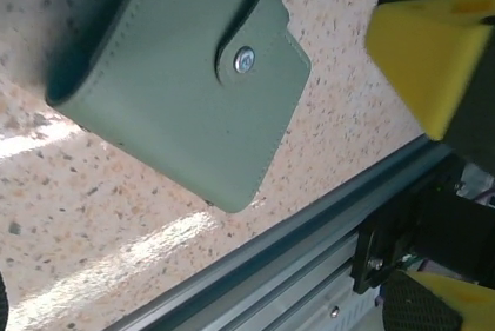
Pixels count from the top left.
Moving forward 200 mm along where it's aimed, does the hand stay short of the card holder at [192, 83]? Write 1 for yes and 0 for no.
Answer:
0
